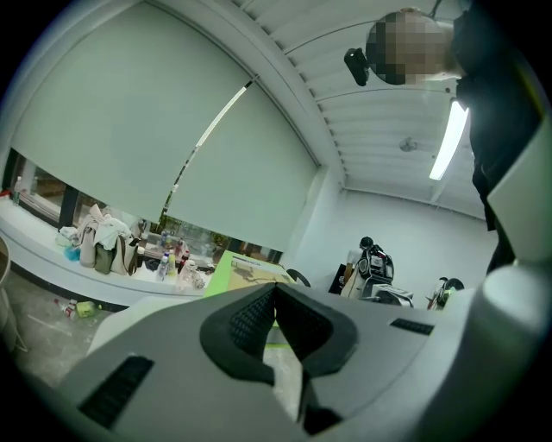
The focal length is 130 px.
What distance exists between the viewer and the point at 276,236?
1871 mm

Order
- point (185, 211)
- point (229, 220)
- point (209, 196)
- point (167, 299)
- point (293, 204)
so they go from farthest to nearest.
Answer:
1. point (293, 204)
2. point (229, 220)
3. point (209, 196)
4. point (185, 211)
5. point (167, 299)

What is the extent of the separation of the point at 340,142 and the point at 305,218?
4.919ft

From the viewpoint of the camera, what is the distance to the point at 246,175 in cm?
132.0

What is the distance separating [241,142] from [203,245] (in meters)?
1.285

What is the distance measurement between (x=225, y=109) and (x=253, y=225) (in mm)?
1265

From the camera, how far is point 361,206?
259.4cm

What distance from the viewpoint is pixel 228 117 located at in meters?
1.010

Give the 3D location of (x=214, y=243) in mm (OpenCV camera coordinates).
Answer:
(-783, 289, 1573)

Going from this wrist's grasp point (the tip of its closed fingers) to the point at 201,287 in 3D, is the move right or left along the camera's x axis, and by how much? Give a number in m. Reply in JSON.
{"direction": "left", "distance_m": 0.640}

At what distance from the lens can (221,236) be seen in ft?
4.917

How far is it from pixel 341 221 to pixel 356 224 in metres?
0.343

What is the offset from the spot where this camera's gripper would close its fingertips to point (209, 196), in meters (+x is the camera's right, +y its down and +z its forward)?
(-0.603, -0.271, 0.981)

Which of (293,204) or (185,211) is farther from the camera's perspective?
(293,204)

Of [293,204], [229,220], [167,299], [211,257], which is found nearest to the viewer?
[167,299]

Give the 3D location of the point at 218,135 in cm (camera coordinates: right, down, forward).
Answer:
(-51.4, -76.9, 100.9)

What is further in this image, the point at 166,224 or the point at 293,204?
the point at 293,204

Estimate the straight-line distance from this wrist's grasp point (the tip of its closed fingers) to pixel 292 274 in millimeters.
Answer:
2015

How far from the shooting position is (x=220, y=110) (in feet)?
3.077

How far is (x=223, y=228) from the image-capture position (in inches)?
49.54

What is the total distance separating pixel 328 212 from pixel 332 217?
329 millimetres

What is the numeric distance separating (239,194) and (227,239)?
1.907ft

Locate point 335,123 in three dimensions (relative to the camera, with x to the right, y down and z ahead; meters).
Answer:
(0.932, -1.510, 1.655)

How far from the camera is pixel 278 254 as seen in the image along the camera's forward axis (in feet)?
7.028

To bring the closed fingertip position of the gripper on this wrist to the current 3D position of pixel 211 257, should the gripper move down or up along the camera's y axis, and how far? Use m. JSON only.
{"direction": "down", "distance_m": 0.433}

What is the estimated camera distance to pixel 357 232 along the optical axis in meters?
2.486

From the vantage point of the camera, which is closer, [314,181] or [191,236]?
[191,236]
